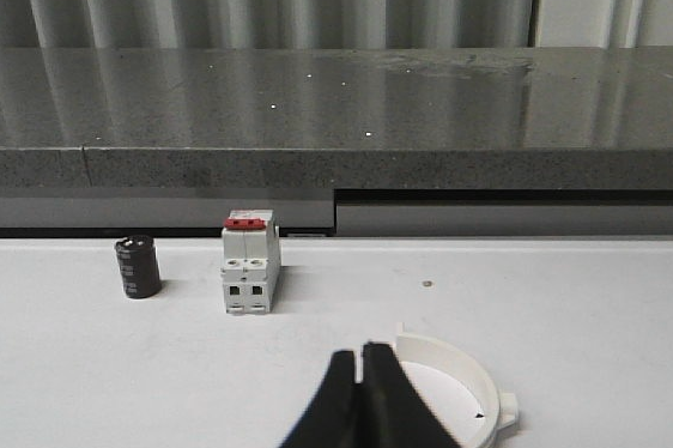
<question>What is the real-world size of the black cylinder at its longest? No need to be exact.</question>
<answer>0.05 metres</answer>
